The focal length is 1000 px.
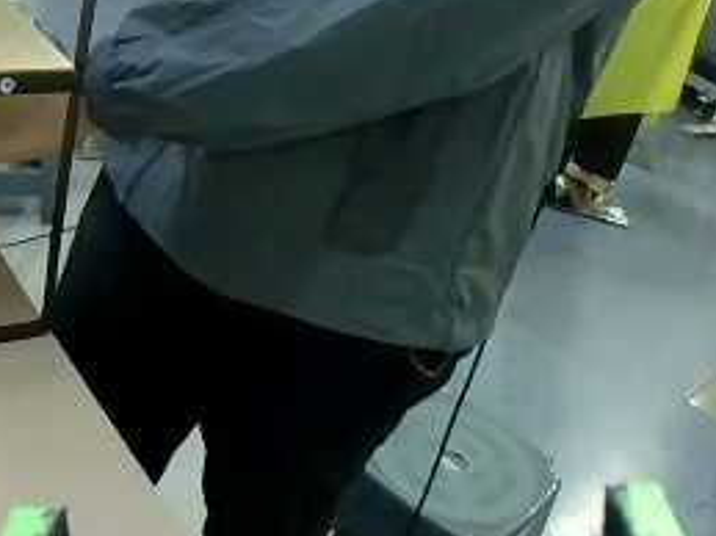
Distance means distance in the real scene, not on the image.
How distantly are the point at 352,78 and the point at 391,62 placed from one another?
0.02 metres

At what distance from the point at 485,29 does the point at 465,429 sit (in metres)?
0.97

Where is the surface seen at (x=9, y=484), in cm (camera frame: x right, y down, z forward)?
(-16.4, 10.4, 44.5)

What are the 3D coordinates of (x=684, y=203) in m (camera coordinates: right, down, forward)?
(1.231, -0.237, 3.612)

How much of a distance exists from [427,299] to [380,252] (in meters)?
0.04

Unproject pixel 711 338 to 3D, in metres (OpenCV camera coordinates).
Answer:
(1.007, 0.204, 2.709)

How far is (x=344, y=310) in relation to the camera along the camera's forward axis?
64.8cm

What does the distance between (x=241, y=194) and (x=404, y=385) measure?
0.20 m

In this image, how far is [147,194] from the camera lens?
70.1 centimetres

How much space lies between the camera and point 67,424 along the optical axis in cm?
49.5

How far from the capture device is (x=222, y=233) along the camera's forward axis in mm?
646

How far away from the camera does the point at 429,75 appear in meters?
0.47

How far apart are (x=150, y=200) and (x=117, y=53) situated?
0.23 m

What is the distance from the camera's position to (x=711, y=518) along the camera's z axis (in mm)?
1988

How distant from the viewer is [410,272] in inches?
24.89

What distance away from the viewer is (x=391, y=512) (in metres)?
1.21

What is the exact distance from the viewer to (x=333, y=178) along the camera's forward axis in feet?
2.02
